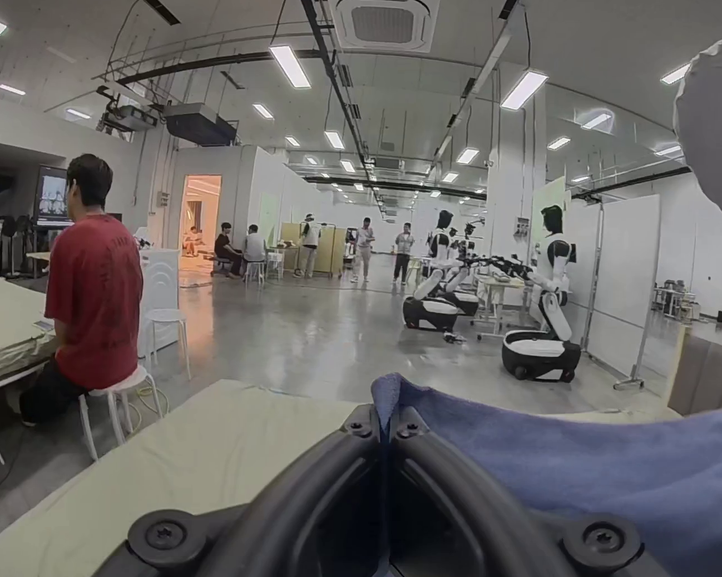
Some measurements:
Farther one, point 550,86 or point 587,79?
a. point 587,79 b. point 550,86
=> b. point 550,86
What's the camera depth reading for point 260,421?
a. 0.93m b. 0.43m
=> a. 0.93m
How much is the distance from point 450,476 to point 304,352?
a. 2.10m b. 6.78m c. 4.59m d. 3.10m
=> d. 3.10m
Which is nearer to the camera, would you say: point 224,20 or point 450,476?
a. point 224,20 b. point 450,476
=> b. point 450,476
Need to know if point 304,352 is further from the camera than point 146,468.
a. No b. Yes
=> b. Yes
